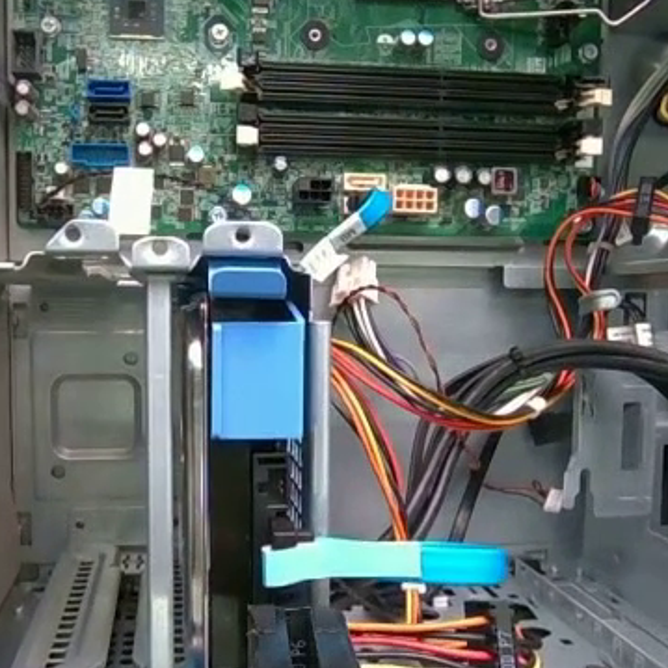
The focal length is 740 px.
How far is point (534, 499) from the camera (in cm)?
33.6
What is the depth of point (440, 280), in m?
0.326
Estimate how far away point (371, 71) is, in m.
0.298
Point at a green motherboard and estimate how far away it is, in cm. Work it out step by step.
Location: (285, 53)
Edges: (9, 62), (596, 70)
Size in the image = √((596 − 9)² + (70 − 62)²) = 587 px
Physical size ≈ 24.4 cm
Distance from the camera = focal length × physical size / size in the image = 740 × 24.4 / 587 = 30.8 cm
